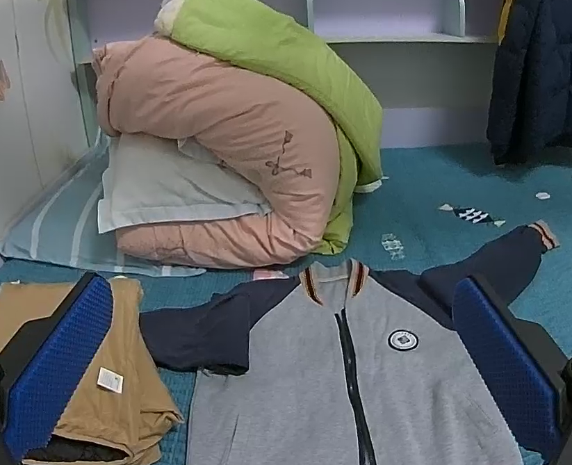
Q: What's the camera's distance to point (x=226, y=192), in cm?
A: 82.1
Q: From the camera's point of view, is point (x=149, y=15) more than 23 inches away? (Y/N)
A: Y
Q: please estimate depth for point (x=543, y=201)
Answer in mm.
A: 978
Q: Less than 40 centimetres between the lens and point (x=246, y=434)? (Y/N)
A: N
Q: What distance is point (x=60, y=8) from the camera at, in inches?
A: 39.5
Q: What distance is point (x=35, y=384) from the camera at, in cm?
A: 7.7
